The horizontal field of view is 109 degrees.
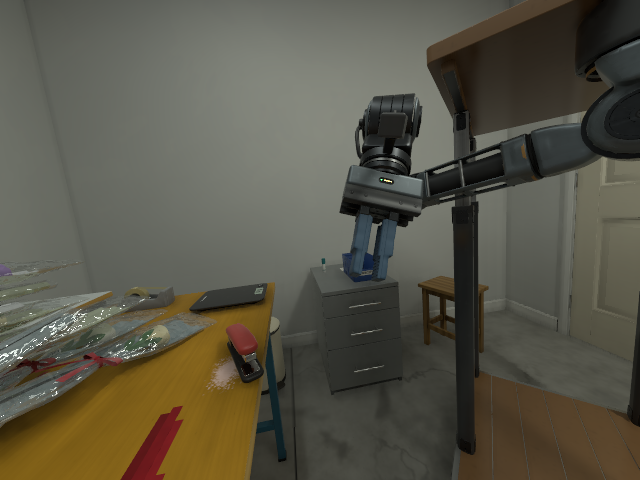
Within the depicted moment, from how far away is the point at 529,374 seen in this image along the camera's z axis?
1.265 m

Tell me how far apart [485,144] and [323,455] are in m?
2.276

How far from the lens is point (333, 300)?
116.9cm

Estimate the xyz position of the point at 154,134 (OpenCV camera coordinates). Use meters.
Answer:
(-1.056, -0.673, 1.443)

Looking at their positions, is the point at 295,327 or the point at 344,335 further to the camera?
the point at 295,327

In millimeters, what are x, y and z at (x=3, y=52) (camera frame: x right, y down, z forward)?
(-1604, -950, 1146)

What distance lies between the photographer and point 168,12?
138.0 centimetres

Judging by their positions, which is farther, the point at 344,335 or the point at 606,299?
the point at 606,299

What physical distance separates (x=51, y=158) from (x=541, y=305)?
134.39 inches

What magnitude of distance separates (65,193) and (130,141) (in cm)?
49.8

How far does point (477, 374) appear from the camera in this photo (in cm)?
109.7

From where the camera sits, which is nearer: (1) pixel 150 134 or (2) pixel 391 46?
(1) pixel 150 134

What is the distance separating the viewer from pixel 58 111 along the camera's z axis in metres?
1.354

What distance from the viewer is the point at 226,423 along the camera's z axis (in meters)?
0.301

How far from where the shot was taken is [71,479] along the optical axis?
0.250 metres

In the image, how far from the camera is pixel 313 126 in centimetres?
158.4

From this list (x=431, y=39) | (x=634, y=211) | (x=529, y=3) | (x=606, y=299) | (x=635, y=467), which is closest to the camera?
(x=529, y=3)

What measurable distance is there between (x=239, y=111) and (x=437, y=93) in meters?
1.446

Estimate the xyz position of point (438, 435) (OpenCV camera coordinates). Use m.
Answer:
(0.516, 0.852, 0.986)

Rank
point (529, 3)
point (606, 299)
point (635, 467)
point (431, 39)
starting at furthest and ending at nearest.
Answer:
point (431, 39) > point (606, 299) > point (635, 467) > point (529, 3)

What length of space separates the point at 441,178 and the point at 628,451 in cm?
112.0

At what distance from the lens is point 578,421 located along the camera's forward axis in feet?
2.791

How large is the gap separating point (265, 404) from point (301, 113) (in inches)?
71.26
